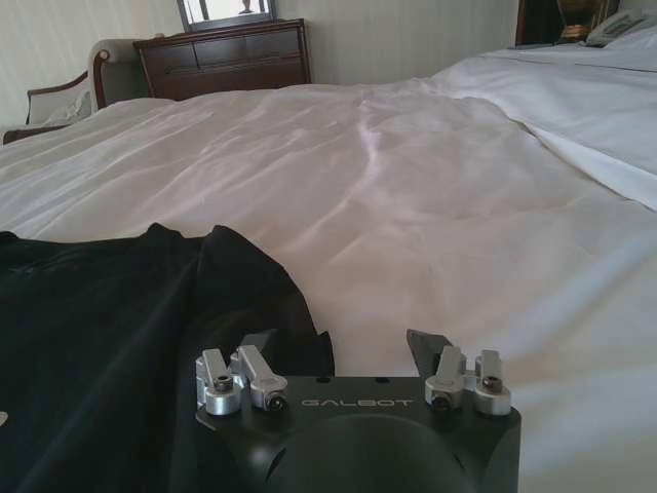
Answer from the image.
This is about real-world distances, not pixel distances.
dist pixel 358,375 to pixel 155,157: 571 mm
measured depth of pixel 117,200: 492 mm
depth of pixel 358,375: 216 mm
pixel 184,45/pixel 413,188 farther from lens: pixel 184,45
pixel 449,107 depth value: 726 mm
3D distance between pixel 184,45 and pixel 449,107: 2423 mm
